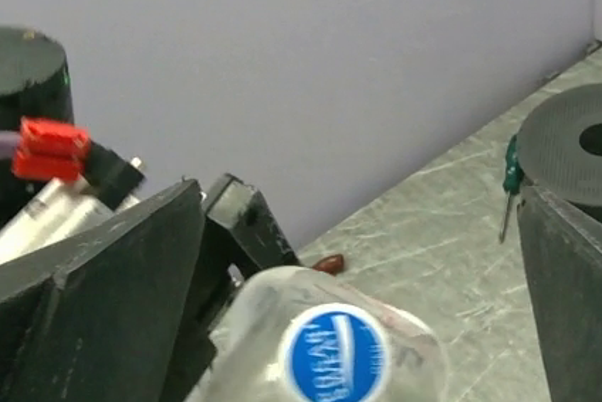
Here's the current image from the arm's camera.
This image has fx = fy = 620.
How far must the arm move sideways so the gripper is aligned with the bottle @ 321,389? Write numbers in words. left by one centimetre
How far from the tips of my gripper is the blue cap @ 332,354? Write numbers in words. five centimetres
